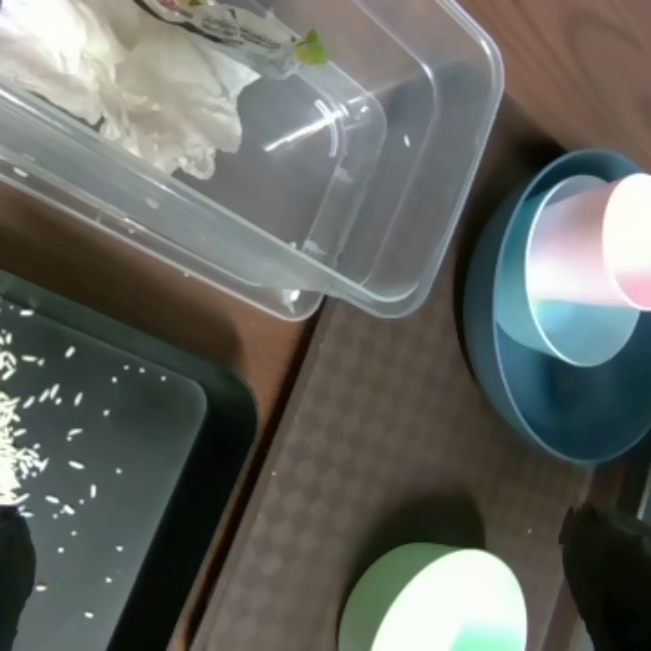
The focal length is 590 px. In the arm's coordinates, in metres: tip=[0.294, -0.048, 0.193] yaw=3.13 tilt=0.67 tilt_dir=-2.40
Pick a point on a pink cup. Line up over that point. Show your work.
Pink cup: pixel (617, 245)
Going straight down, the gripper lands at: (70, 391)
Error right in the picture ≈ 0.268 m
Error up in the picture ≈ 0.077 m
Picture right, in the arm's axes = (cos(yaw), sin(yaw)) = (cos(3.13), sin(3.13)) = (-1.000, 0.012)
Picture up, in the arm's axes = (-sin(yaw), cos(yaw)) = (-0.012, -1.000)
Move = error right × picture right + error up × picture up = 0.268 × (-1.000, 0.012) + 0.077 × (-0.012, -1.000) = (-0.269, -0.074) m
New position = tip + move = (0.294, -0.048) + (-0.269, -0.074) = (0.025, -0.122) m
Distance to move = √((-0.269)² + (-0.074)²) = 0.279 m
Lined up already (within 0.02 m)? 0.279 ≥ 0.02, so no
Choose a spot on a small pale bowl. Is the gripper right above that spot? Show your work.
Small pale bowl: pixel (579, 335)
Going straight down, the gripper lands at: (70, 391)
Error right in the picture ≈ 0.295 m
Error up in the picture ≈ 0.025 m
Picture right, in the arm's axes = (cos(yaw), sin(yaw)) = (cos(3.13), sin(3.13)) = (-1.000, 0.012)
Picture up, in the arm's axes = (-sin(yaw), cos(yaw)) = (-0.012, -1.000)
Move = error right × picture right + error up × picture up = 0.295 × (-1.000, 0.012) + 0.025 × (-0.012, -1.000) = (-0.295, -0.021) m
New position = tip + move = (0.294, -0.048) + (-0.295, -0.021) = (-0.001, -0.069) m
Distance to move = √((-0.295)² + (-0.021)²) = 0.296 m
Lined up (within 0.02 m)? 0.296 ≥ 0.02, so no
